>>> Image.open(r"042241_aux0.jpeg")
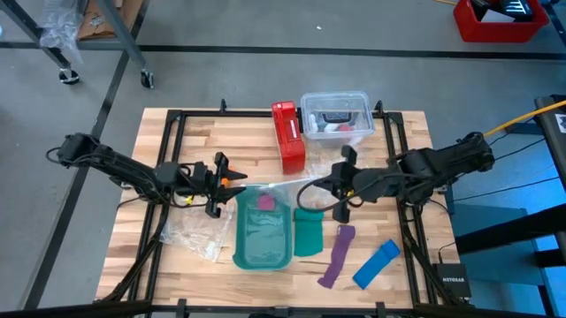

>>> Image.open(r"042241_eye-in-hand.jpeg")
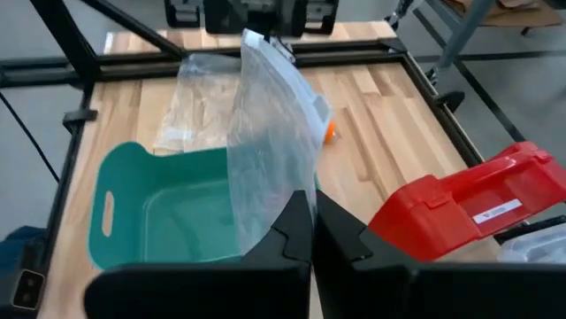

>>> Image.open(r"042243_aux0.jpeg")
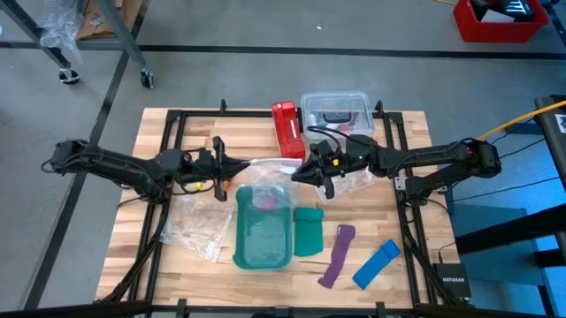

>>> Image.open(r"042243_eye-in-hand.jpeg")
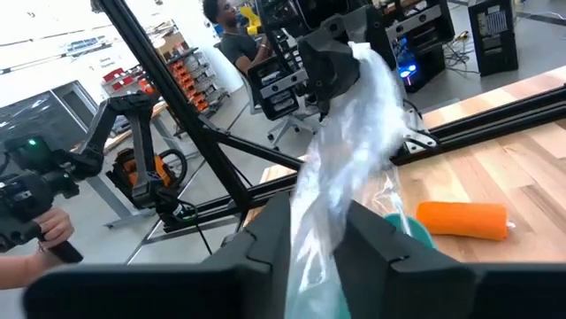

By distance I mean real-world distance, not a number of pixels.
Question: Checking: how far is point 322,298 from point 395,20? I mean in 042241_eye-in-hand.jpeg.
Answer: 2343 millimetres.

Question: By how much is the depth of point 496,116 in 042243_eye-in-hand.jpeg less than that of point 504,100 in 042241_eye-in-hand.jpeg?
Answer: 1224 millimetres.

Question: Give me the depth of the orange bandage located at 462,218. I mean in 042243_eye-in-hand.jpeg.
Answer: 375 millimetres.

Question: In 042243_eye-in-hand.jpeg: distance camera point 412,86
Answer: 2622 millimetres.

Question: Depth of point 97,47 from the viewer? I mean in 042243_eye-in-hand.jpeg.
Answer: 4249 millimetres.

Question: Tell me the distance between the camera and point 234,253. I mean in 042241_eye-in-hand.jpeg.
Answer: 426 millimetres.

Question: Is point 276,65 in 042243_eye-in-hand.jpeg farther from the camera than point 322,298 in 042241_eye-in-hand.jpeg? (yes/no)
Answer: Yes.

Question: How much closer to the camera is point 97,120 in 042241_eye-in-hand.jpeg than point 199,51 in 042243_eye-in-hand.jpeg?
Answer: 4308 millimetres.

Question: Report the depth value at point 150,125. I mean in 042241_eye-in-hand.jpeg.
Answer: 559 millimetres.

